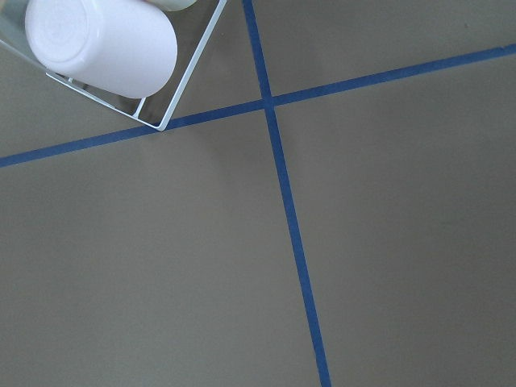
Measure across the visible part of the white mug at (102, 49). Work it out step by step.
Real span ~ 9.9 cm
Edges: (31, 49), (176, 49)
Apparent span = 176 - 31 = 145 px
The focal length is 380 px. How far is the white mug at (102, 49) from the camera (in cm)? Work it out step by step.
Distance = focal length * real span / apparent span = 380 * 9.9 / 145 = 25.9 cm
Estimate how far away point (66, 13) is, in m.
0.223
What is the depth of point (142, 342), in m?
0.386
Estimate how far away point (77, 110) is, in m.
0.393
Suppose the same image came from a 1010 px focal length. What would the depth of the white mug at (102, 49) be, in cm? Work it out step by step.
Distance = focal length * real span / apparent span = 1010 * 9.9 / 145 = 69.0 cm
